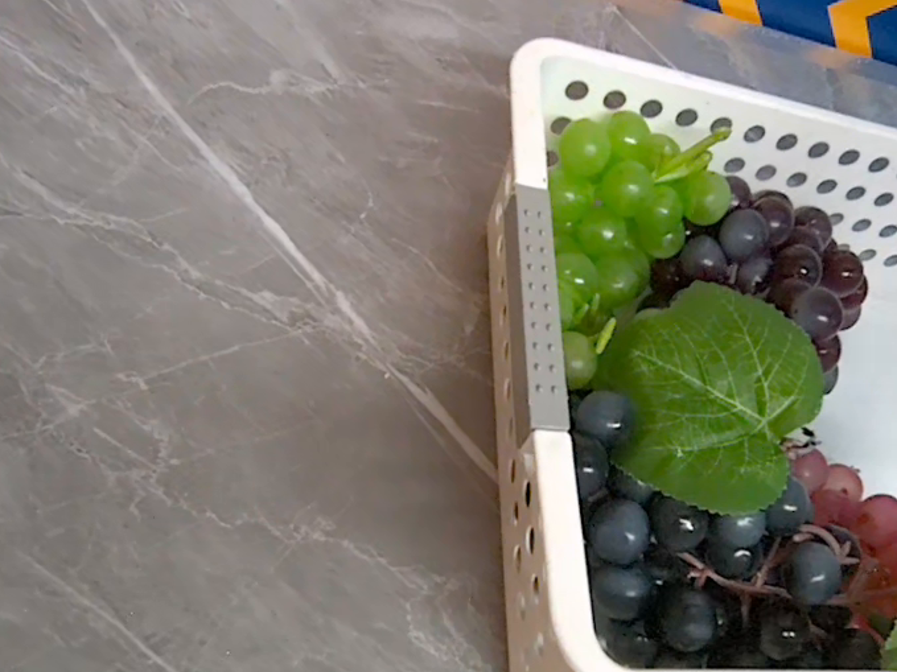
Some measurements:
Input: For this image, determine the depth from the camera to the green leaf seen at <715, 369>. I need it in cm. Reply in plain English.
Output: Looking through the camera, the green leaf seen at <715, 369> is about 28.6 cm away.
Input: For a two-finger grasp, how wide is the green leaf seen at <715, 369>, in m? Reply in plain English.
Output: The physical width of the green leaf seen at <715, 369> comes out to 0.064 m.
